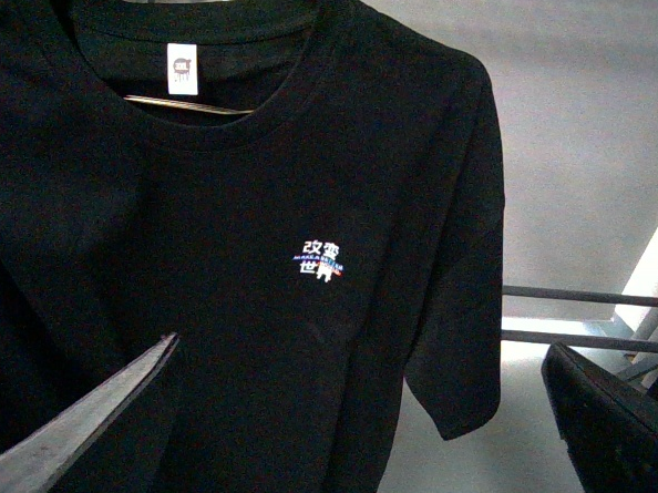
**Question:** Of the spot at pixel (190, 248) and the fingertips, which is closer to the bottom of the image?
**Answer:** The fingertips

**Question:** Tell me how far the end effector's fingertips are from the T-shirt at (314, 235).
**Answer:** Approx. 22.9 cm

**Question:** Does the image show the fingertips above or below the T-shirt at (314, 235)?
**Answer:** Below

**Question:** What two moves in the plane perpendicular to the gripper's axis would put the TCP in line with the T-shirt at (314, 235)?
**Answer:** Left: 1.4 cm, down: 7.4 cm

